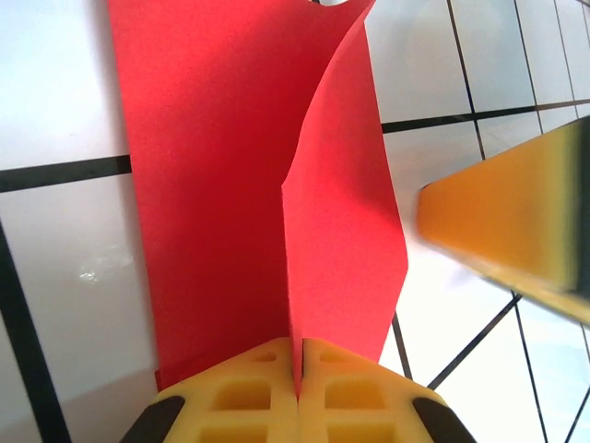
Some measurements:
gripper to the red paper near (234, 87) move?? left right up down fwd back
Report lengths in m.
0.017 metres to the left, 0.062 metres up and 0.032 metres forward to reach the red paper near (234, 87).
